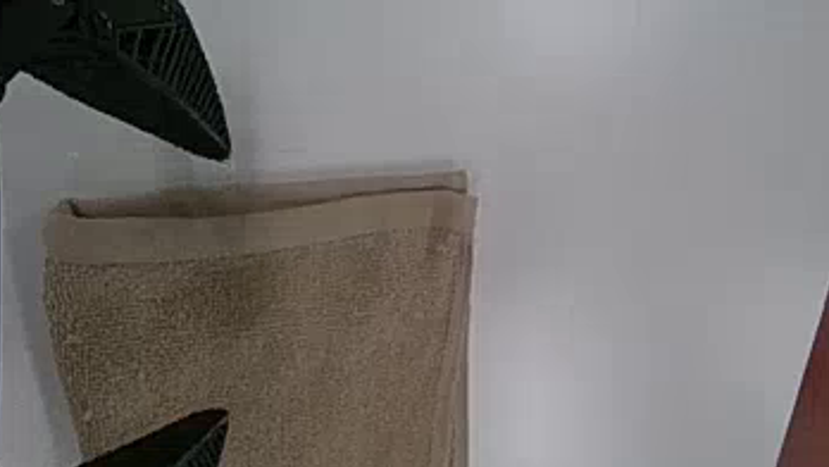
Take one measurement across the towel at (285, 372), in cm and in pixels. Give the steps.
True size ≈ 16.9 cm
Endpoints: (60, 372), (465, 372)
Size in the image = 465 − 60 = 405 px
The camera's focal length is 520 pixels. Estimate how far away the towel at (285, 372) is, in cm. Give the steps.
Distance from the camera = focal length × true size / size in the image = 520 × 16.9 / 405 = 21.7 cm
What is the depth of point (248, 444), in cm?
22.6
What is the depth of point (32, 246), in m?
0.173
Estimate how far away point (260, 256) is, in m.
0.203
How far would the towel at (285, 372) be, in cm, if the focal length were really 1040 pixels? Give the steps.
Distance from the camera = focal length × true size / size in the image = 1040 × 16.9 / 405 = 43.4 cm
